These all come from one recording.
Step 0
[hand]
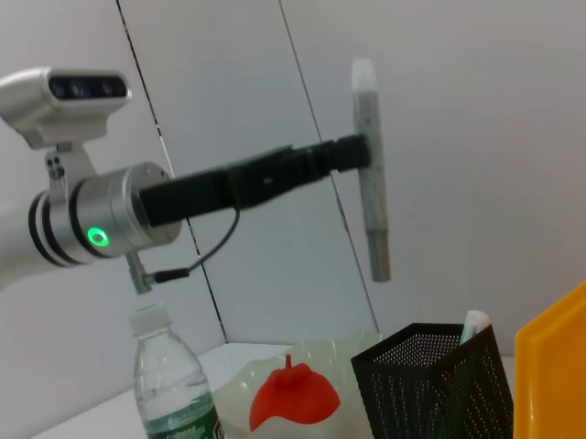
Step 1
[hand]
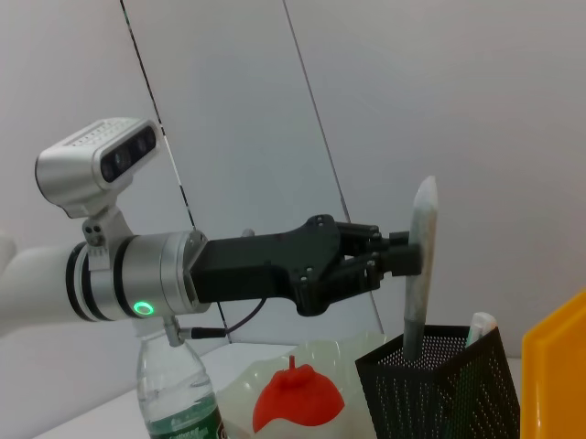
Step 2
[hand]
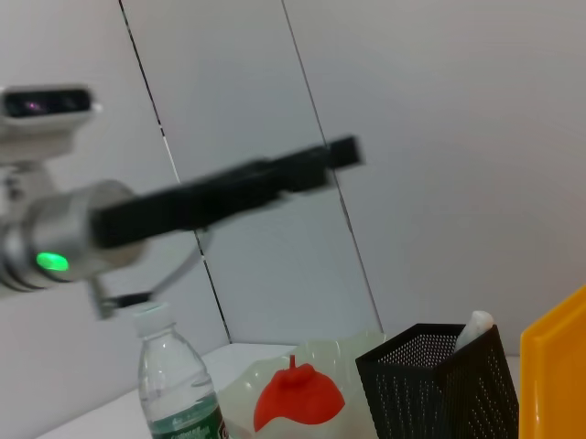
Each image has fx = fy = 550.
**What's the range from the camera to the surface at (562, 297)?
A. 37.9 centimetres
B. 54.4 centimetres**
B. 54.4 centimetres

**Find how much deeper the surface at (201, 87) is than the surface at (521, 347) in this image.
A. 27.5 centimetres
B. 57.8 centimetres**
B. 57.8 centimetres

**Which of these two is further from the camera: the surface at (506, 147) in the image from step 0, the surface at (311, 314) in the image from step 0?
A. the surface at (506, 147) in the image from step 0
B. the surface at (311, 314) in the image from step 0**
B. the surface at (311, 314) in the image from step 0

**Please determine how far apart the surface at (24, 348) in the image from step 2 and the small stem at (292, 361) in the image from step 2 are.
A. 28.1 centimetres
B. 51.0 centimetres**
B. 51.0 centimetres

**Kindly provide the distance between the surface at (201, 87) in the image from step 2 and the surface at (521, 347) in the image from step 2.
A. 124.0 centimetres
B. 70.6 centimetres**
B. 70.6 centimetres

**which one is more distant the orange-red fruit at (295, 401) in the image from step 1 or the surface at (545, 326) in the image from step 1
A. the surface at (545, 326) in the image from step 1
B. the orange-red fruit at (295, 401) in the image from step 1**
B. the orange-red fruit at (295, 401) in the image from step 1

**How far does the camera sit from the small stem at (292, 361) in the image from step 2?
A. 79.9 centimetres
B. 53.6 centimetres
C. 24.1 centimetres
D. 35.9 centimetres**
B. 53.6 centimetres

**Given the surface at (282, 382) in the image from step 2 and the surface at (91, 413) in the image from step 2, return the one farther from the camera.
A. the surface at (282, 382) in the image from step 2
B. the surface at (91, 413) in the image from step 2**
B. the surface at (91, 413) in the image from step 2

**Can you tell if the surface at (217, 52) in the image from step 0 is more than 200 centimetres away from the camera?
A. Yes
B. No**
B. No

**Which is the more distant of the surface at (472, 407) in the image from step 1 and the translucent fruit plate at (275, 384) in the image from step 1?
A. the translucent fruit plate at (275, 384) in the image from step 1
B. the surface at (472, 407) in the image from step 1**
A. the translucent fruit plate at (275, 384) in the image from step 1

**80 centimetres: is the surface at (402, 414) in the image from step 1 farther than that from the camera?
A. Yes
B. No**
B. No

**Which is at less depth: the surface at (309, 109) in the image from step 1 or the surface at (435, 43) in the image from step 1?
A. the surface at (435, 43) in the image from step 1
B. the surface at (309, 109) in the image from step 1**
A. the surface at (435, 43) in the image from step 1

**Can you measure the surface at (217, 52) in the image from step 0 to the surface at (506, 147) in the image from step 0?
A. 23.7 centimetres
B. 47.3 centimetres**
B. 47.3 centimetres

